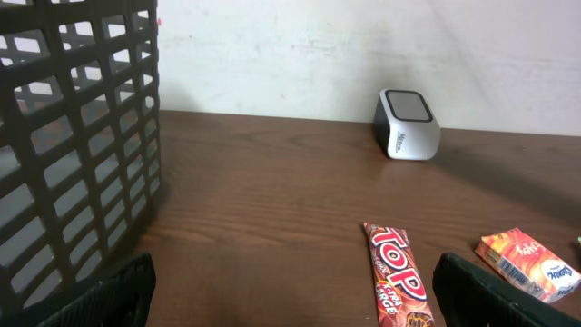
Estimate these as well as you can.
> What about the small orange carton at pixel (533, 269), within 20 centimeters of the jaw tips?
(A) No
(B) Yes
(A)
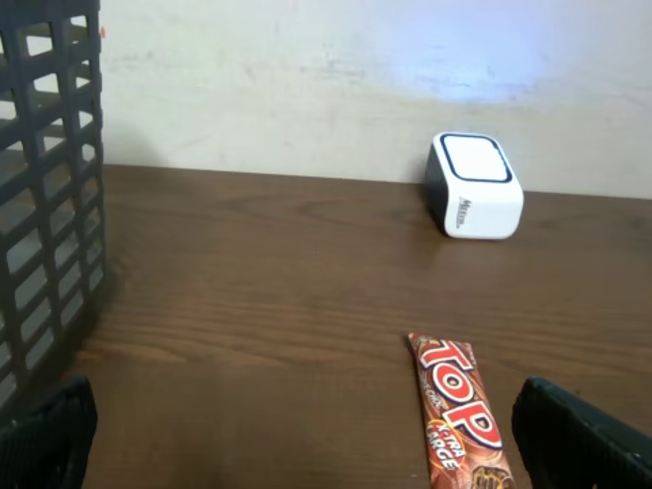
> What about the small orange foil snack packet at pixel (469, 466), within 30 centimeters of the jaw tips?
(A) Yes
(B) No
(A)
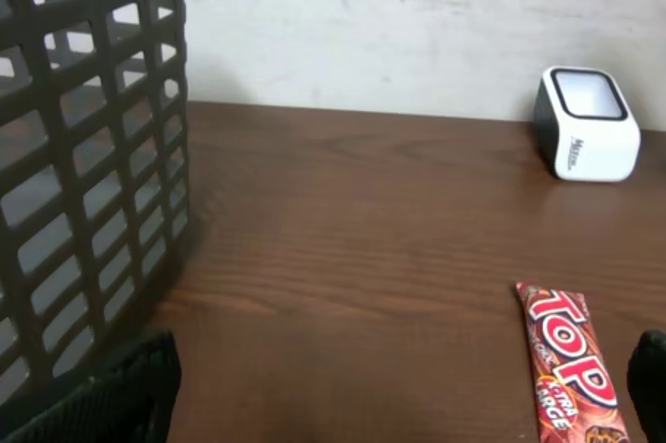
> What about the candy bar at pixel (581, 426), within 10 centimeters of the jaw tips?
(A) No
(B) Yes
(A)
